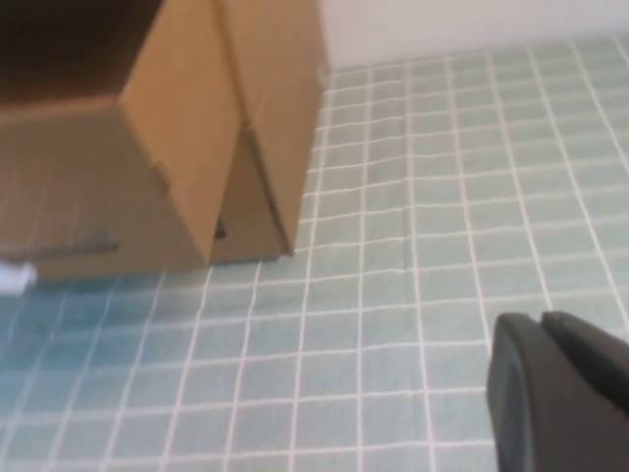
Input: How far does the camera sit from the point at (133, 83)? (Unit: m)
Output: 0.284
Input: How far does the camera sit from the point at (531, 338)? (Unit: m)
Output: 0.100
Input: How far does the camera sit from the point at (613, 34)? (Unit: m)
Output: 0.690
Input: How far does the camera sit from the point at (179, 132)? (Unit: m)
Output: 0.334
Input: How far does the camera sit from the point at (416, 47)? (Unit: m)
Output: 0.739
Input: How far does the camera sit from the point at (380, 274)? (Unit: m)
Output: 0.501
